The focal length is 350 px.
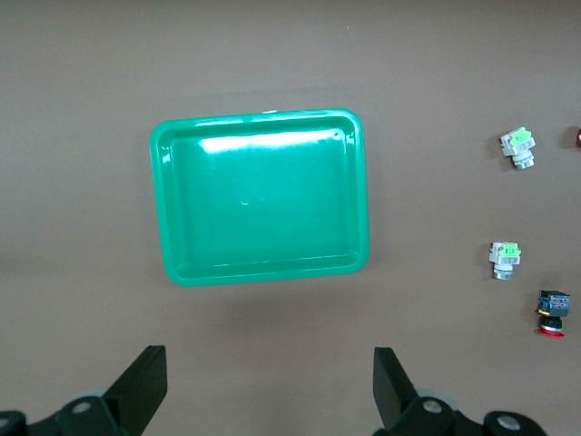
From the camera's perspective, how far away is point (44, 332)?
611 millimetres

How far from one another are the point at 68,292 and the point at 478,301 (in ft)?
2.37

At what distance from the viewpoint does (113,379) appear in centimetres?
62.5

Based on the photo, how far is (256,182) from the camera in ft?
1.92

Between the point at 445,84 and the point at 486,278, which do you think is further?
the point at 486,278

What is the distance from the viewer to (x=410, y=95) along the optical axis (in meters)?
0.58

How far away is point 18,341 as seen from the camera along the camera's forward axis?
611mm

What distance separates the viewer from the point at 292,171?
584mm

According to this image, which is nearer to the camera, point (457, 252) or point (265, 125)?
point (265, 125)

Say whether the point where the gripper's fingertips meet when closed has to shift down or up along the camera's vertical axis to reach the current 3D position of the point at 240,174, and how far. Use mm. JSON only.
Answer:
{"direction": "up", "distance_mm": 140}

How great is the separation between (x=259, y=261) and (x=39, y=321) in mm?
398

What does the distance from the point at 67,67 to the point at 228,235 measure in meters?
0.37

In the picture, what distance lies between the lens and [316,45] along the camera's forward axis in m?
0.56

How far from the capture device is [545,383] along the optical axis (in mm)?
658

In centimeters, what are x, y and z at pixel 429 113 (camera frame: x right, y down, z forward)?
(22.7, -17.9, 58.2)

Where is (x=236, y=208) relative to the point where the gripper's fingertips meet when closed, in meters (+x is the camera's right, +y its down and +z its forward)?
(-0.085, -0.085, 0.424)

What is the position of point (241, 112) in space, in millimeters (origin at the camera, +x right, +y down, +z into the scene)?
(-85, -178, 570)

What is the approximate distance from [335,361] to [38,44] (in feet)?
2.35

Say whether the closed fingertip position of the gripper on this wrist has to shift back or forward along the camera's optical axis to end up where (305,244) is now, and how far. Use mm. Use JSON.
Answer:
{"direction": "forward", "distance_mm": 438}

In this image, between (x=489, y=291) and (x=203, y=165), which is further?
(x=489, y=291)

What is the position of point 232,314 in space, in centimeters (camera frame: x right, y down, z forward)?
(-10.6, 16.3, 61.7)

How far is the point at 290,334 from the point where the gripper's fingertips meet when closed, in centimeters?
48.2

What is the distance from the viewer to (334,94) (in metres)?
0.57

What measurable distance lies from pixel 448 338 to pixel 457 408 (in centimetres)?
14.3

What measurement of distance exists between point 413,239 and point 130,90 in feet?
1.74
